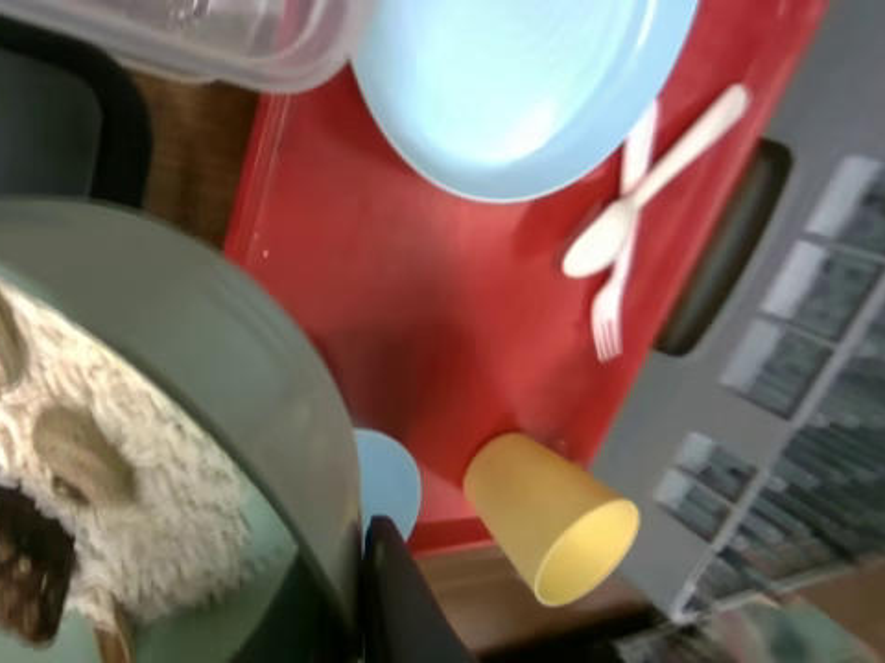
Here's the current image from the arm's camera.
Q1. Who's closer to the camera, the yellow cup or the pale blue bowl at pixel <511, 85>?
A1. pale blue bowl

Q2. How much distance separates the camera from the white spoon, in mm?
A2. 335

Q3. Can u tell how long the yellow cup is
Give it in mm.
A3. 101

Q4. Measure the yellow cup at pixel <561, 523> to the white spoon at pixel <592, 251>, straight line. Give it in mm.
A4. 150

